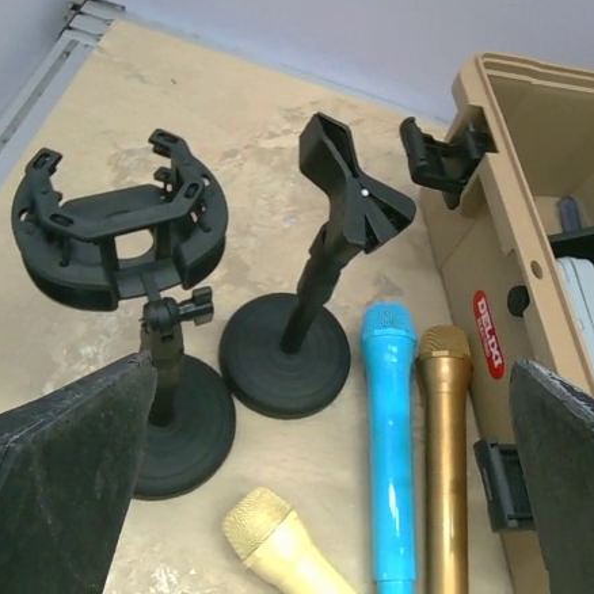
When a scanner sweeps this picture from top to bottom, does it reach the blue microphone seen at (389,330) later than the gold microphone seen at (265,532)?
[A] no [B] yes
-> A
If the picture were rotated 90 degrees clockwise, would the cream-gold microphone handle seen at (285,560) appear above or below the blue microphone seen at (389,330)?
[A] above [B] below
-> A
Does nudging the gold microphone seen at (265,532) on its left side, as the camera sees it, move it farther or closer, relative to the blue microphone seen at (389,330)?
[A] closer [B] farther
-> A
